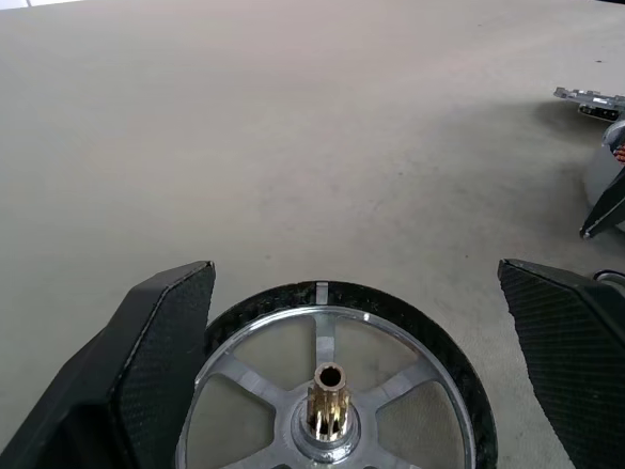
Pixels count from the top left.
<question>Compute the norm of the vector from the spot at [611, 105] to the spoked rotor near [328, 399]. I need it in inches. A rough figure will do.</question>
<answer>About 9 inches.</answer>
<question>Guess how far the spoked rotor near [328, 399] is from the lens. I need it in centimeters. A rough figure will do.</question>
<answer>About 9 centimeters.</answer>
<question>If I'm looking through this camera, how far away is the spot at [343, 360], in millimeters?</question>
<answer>About 123 millimeters.</answer>
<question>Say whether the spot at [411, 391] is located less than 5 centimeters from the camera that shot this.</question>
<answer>Nope.</answer>
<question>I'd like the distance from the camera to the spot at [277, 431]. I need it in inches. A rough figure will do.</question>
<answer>About 4 inches.</answer>
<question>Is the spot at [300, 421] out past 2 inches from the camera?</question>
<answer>Yep.</answer>
